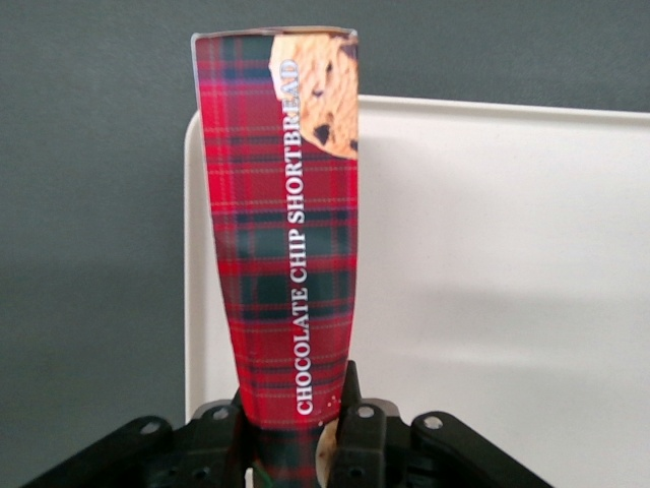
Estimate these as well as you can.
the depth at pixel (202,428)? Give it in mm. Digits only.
110

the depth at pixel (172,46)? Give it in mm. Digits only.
234

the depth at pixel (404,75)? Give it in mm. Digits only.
237

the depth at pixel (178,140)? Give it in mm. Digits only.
243

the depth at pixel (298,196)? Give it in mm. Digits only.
108

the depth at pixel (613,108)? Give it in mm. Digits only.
239

